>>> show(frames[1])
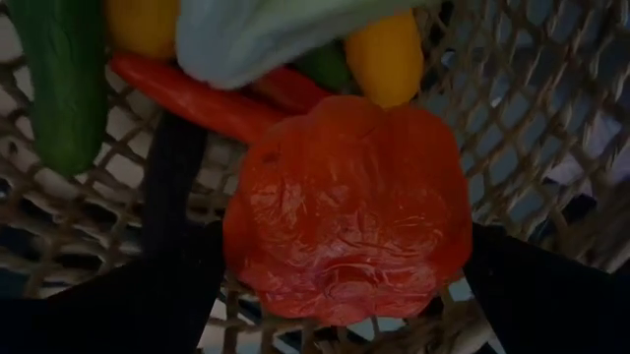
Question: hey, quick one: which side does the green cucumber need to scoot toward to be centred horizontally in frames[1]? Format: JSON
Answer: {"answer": "right"}

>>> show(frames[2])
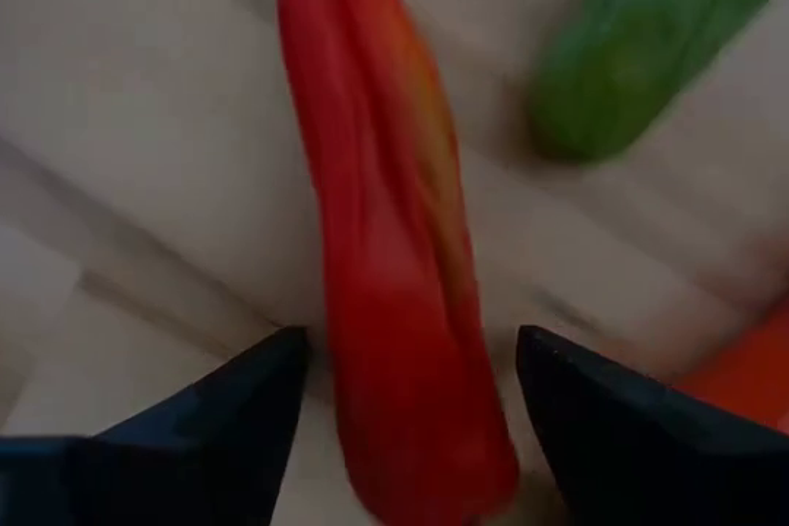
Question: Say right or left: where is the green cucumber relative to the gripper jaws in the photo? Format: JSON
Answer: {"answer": "right"}

